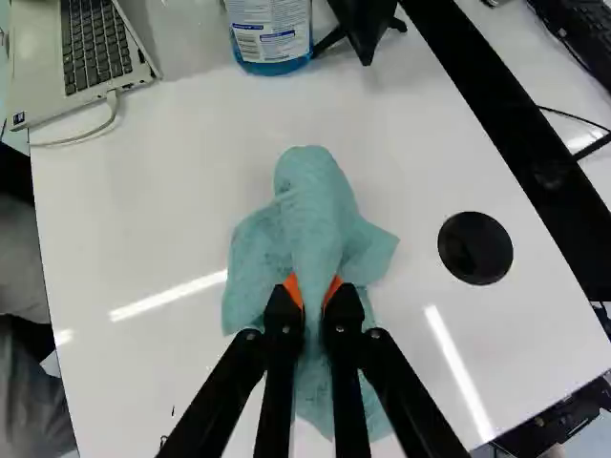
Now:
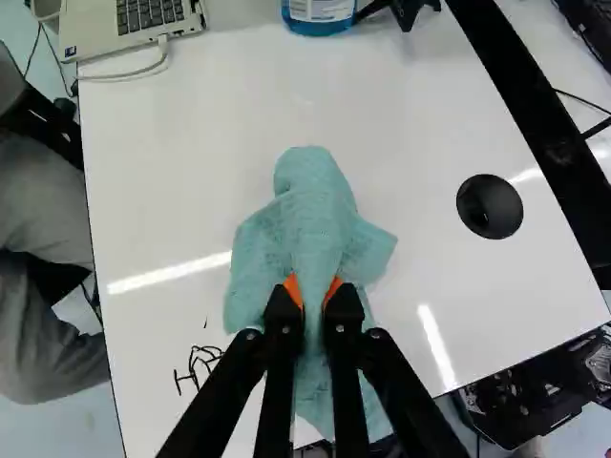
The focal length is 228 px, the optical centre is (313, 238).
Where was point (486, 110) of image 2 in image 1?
[463, 138]
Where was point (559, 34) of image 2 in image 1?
[540, 44]
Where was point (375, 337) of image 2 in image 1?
on the gripper
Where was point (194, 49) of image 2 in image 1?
[146, 101]
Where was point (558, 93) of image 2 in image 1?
[542, 109]
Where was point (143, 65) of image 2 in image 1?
[94, 125]
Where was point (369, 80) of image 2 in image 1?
[334, 118]
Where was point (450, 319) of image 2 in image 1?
[440, 384]
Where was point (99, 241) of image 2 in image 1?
[57, 326]
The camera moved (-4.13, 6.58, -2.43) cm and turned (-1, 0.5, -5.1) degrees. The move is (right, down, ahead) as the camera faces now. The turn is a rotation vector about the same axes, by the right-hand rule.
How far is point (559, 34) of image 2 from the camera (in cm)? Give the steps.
Same point in image 1: (540, 44)
Lens distortion: too large to triangulate
Depth ~ 34.7 cm
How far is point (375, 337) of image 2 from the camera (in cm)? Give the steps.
Same point in image 1: it moves with the camera, so can't triangulate
Depth ~ 12.1 cm
